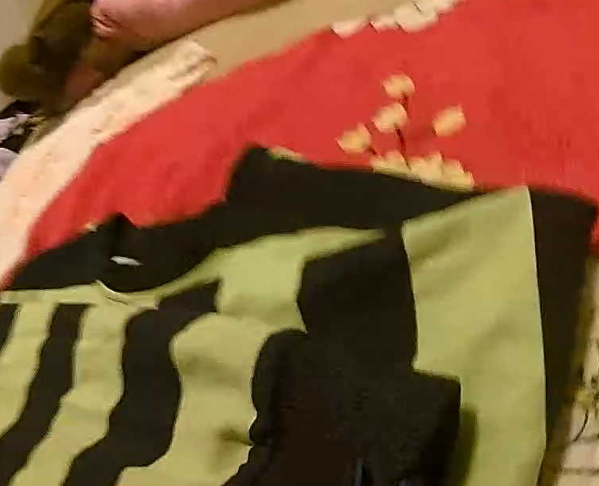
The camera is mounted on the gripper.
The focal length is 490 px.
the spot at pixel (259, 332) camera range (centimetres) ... 15.2
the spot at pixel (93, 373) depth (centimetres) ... 20.4
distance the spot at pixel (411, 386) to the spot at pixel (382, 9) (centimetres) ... 39.2
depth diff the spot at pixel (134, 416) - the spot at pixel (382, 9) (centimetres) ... -23.8
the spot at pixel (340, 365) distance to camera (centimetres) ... 13.1
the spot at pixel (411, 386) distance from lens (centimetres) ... 11.7
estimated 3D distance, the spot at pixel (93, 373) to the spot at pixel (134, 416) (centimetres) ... 4.5
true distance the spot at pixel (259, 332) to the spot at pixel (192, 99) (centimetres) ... 31.0
